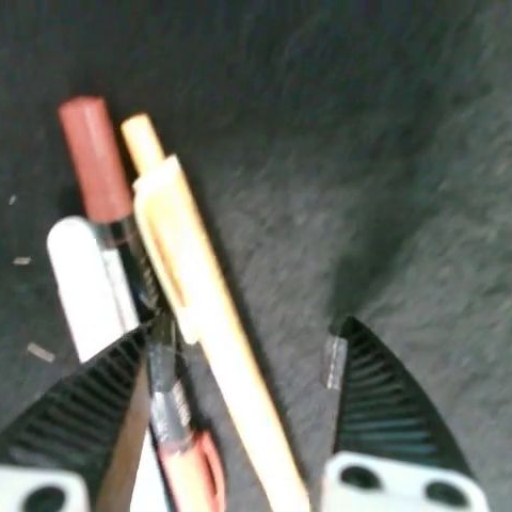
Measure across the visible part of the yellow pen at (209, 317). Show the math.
Real size: about 1.6 cm
Edge pixels: (181, 329), (235, 308)
Size in the image = sqrt((235 - 181)^2 + (329 - 308)^2) = 58 px
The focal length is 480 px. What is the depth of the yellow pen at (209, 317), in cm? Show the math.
Depth = focal length * real size / size in the image = 480 * 1.6 / 58 = 13.2 cm
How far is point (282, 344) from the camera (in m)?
0.15
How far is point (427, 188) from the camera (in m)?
0.13
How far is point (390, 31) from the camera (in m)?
0.11
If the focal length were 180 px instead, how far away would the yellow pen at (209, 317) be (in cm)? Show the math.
Depth = focal length * real size / size in the image = 180 * 1.6 / 58 = 5.0 cm
